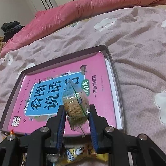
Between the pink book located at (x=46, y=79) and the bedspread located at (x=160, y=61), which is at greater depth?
the pink book
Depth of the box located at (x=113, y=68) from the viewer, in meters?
0.232 m
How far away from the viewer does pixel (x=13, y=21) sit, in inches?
78.5 in
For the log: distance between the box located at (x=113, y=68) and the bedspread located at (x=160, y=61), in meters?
0.119 m
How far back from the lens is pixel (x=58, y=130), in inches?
3.1 in
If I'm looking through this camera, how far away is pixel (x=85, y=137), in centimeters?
17.2 cm
